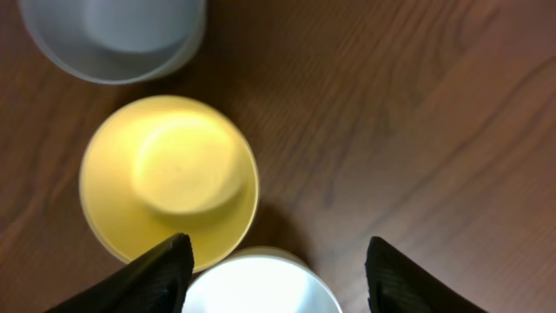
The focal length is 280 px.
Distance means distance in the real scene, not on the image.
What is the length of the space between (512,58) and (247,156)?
22.2 centimetres

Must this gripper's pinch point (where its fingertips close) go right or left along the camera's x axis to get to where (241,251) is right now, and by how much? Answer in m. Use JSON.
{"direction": "left", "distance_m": 0.027}

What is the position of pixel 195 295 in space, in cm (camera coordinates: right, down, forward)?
(-5.8, 10.2, 20.4)

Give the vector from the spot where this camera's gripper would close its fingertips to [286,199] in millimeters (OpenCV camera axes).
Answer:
(9, 1, 137)

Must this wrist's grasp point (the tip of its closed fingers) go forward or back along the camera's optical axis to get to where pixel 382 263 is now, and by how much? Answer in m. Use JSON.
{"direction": "back", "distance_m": 0.017}

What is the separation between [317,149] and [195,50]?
12.4cm

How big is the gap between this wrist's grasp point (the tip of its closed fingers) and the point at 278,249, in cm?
14.5

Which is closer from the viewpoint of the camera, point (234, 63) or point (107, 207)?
point (107, 207)

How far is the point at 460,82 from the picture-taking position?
0.223 meters

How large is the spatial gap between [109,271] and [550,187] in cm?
37.2

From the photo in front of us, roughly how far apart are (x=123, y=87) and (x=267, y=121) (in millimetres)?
121

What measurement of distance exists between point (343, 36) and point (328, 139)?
82 mm

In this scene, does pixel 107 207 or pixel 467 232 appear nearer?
pixel 107 207

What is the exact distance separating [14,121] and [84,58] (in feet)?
0.313

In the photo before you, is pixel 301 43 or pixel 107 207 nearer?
pixel 107 207

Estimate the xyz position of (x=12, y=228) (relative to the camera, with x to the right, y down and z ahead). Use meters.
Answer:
(-0.225, 0.062, 0.239)

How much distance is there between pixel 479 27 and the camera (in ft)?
0.722

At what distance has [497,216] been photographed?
22.8 cm

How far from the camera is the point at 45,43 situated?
182 mm

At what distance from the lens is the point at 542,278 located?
0.231m

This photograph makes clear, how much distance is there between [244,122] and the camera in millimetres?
229

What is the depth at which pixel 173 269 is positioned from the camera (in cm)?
8.1

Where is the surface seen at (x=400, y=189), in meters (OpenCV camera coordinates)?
(0.101, 0.028, 0.229)

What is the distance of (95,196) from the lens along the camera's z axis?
196 millimetres

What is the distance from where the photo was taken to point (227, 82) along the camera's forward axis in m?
0.227
